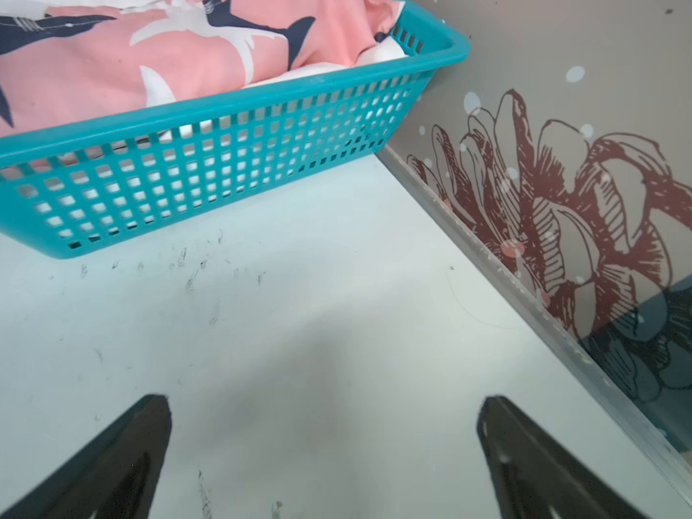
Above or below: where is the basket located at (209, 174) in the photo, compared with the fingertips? Above
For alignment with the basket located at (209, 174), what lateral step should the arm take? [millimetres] 78 mm left
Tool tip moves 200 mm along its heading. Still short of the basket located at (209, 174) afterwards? No
